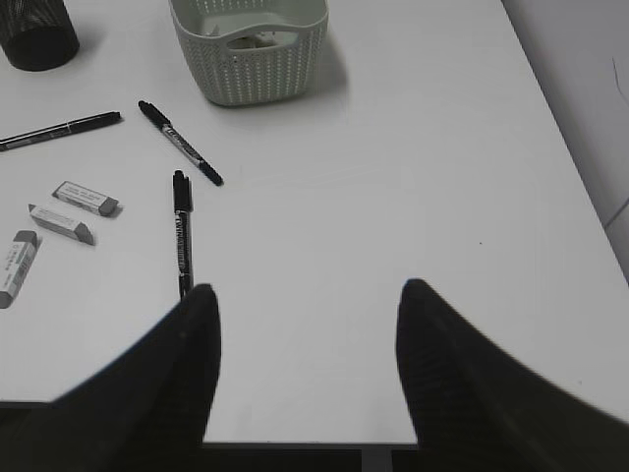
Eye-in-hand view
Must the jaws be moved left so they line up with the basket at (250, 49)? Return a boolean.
True
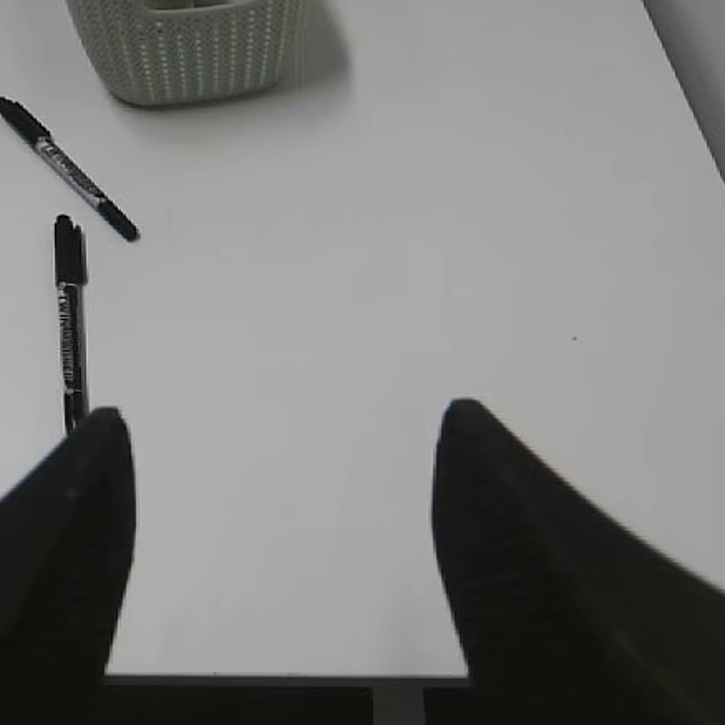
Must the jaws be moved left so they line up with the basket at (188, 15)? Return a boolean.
True
